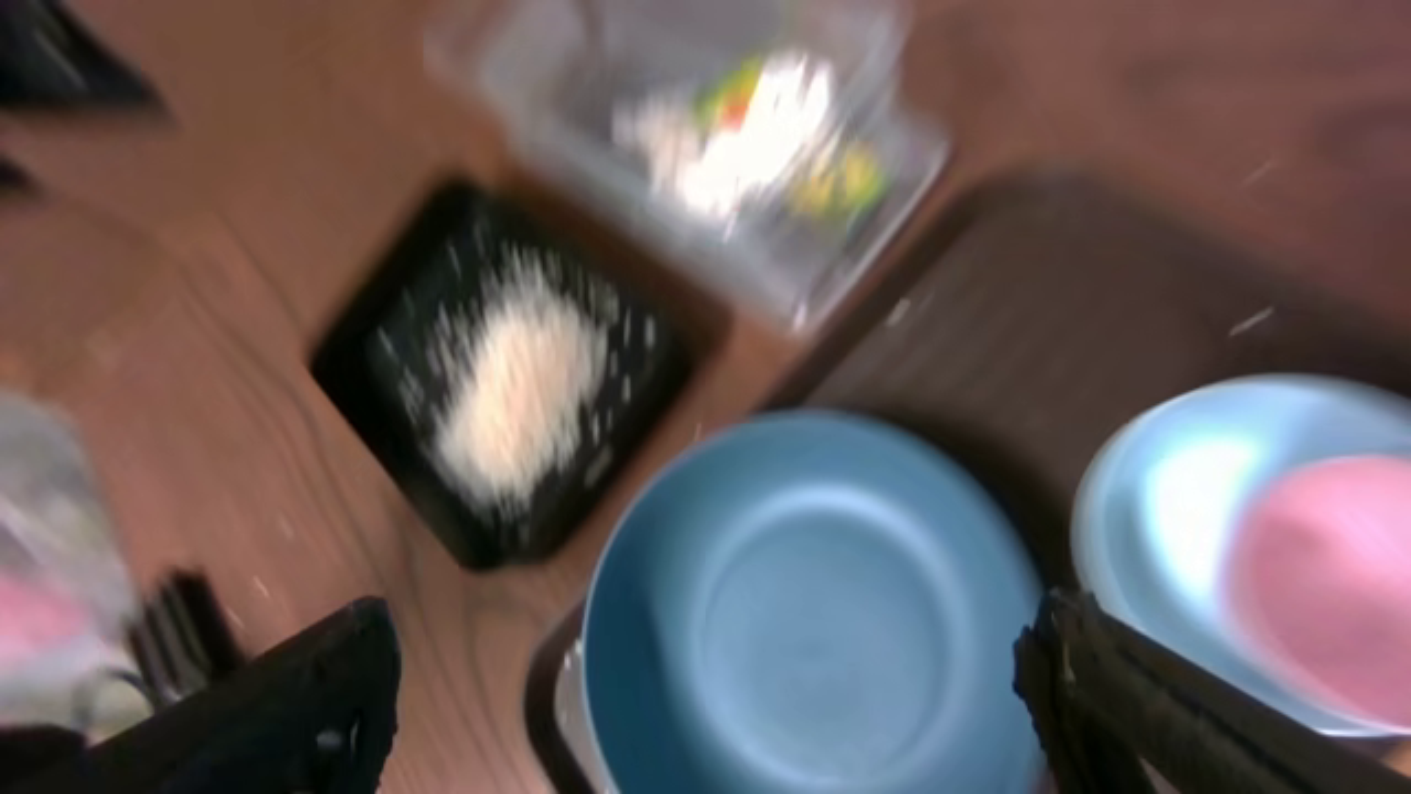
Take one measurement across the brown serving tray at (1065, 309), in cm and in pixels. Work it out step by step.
Real span ≈ 16.3 cm
Opposite edges: (1013, 520), (1192, 231)
Span in the image = sqrt((1192 - 1013)^2 + (520 - 231)^2) = 340 px
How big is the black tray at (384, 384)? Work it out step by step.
Real span ≈ 20.1 cm
Opposite edges: (404, 493), (582, 257)
Span in the image = sqrt((582 - 404)^2 + (493 - 257)^2) = 296 px
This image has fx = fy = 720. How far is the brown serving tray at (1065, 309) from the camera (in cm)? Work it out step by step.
Distance = focal length * real span / span in the image = 720 * 16.3 / 340 = 34.5 cm
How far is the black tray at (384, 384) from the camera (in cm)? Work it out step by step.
Distance = focal length * real span / span in the image = 720 * 20.1 / 296 = 48.9 cm
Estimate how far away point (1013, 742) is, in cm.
29.6
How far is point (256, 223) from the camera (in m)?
0.708
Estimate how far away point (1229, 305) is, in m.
0.319
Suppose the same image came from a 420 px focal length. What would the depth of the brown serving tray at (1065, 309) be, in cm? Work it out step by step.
Distance = focal length * real span / span in the image = 420 * 16.3 / 340 = 20.1 cm
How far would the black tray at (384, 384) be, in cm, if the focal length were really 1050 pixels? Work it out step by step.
Distance = focal length * real span / span in the image = 1050 * 20.1 / 296 = 71.3 cm
